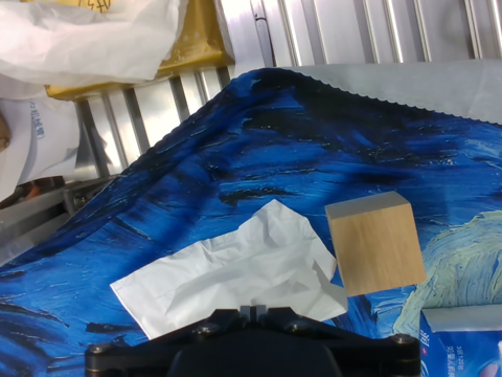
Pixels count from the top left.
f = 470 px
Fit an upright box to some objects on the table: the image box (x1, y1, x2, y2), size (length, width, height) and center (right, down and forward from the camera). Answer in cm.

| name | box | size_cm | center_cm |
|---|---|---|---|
| wooden block | [325, 192, 426, 296] | [6.5, 5.9, 5.7] | [9.3, 3.9, 37.0] |

